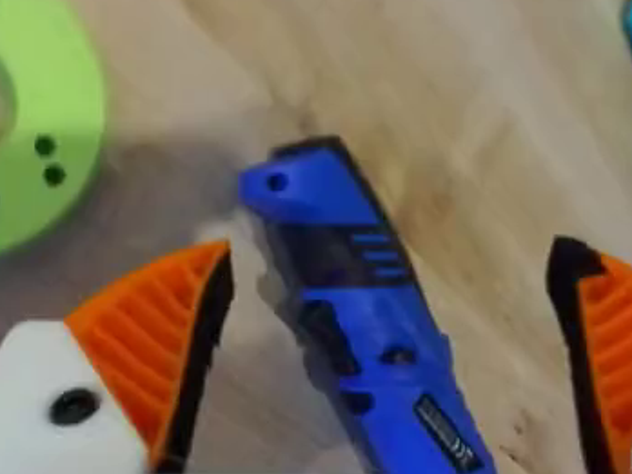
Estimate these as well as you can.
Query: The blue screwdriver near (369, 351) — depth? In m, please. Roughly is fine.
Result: About 0.25 m.
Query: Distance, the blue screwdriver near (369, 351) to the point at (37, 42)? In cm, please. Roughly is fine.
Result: About 15 cm.
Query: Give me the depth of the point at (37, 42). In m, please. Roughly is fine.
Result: About 0.19 m.
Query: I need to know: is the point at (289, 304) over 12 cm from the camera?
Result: Yes.
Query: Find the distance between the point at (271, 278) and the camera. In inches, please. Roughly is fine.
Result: About 10 in.
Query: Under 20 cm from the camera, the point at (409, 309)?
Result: No.
